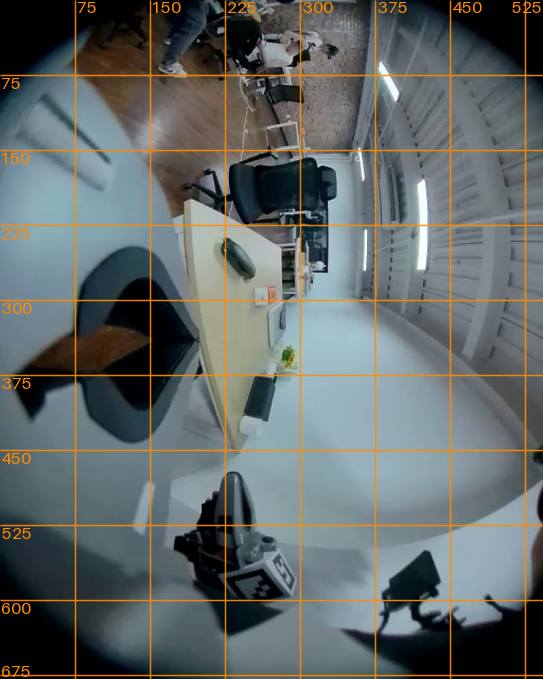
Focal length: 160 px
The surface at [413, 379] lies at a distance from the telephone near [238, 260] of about 1.57 m.
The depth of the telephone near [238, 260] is 0.50 m.
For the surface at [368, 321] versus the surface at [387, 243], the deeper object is the surface at [387, 243].
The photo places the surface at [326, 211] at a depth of 4.29 m.
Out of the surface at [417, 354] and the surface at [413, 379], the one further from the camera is the surface at [417, 354].
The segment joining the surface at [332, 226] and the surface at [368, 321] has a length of 3.91 m.
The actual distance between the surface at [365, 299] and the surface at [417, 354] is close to 3.55 m.
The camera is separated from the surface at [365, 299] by 4.48 m.
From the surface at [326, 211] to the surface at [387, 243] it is 2.31 m.
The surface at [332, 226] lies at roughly 4.46 m from the camera.
